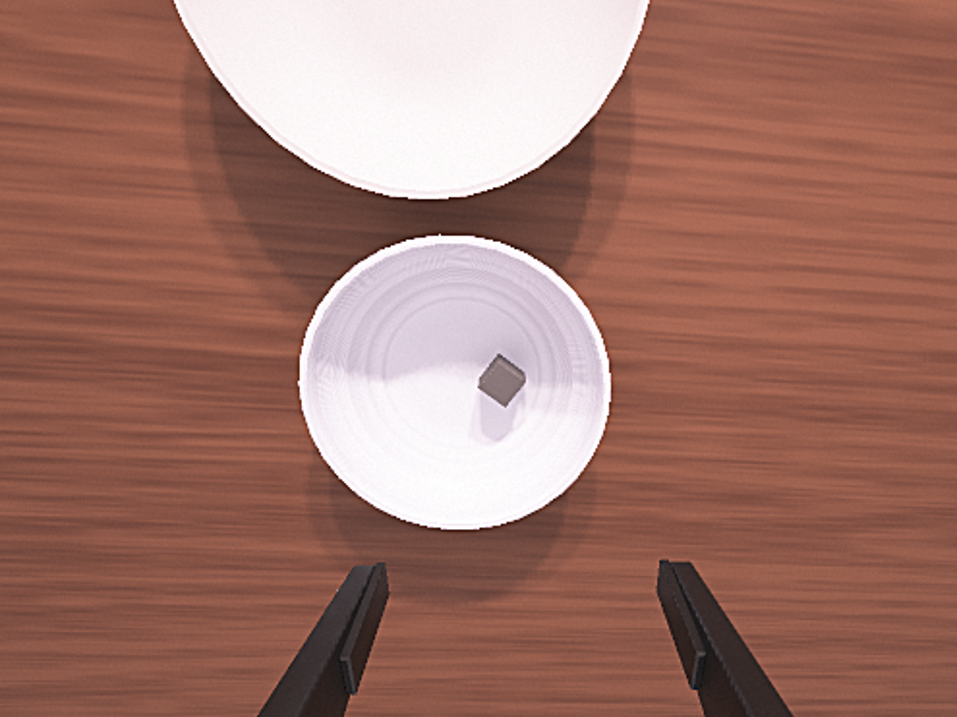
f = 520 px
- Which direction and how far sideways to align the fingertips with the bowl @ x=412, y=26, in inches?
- 1.7 in left
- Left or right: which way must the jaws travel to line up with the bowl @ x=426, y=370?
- Left
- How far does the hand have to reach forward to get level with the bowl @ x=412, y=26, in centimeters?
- Approximately 15.1 cm
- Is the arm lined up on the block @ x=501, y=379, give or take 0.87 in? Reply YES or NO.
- YES
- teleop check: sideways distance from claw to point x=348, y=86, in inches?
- 2.7 in left
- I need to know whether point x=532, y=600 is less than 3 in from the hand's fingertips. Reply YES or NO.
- NO
